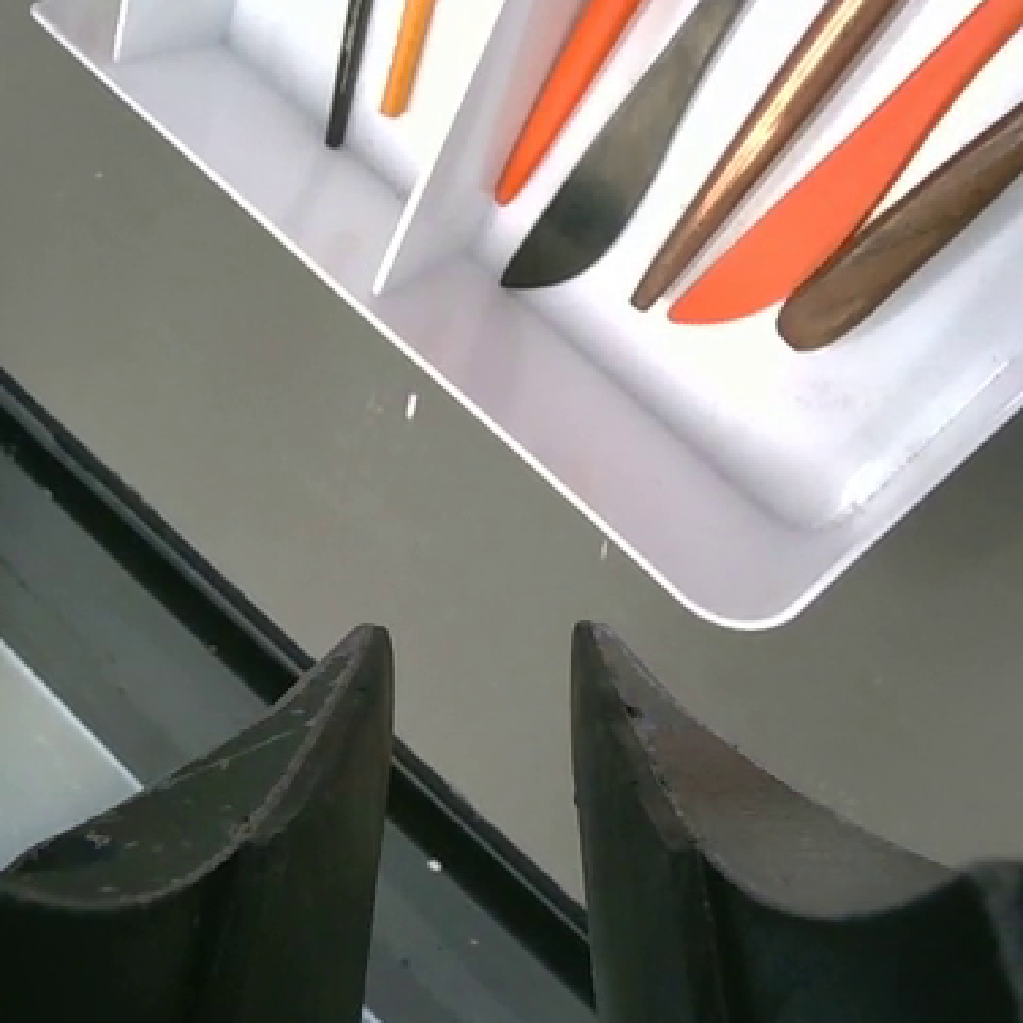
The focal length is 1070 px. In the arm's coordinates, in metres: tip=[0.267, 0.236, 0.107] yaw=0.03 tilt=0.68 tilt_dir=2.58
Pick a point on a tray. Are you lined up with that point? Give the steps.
Tray: at (744, 466)
Where the gripper would land if lowered vertically: (738, 414)
Offset right in the picture ≈ 0.003 m
Offset up in the picture ≈ -0.011 m
Picture right, in the arm's axes = (cos(yaw), sin(yaw)) = (cos(0.03), sin(0.03)) = (1.000, 0.030)
Picture up, in the arm's axes = (-sin(yaw), cos(yaw)) = (-0.030, 1.000)
Move = offset right × picture right + offset up × picture up = 0.003 × (1.000, 0.030) + (-0.011) × (-0.030, 1.000) = (0.003, -0.011) m
Goal = tip + move = (0.267, 0.236) + (0.003, -0.011) = (0.270, 0.225) m
Length of the move = √(0.003² + (-0.011)²) = 0.011 m
Lined up (within 0.02 m)? 0.011 < 0.02, so yes
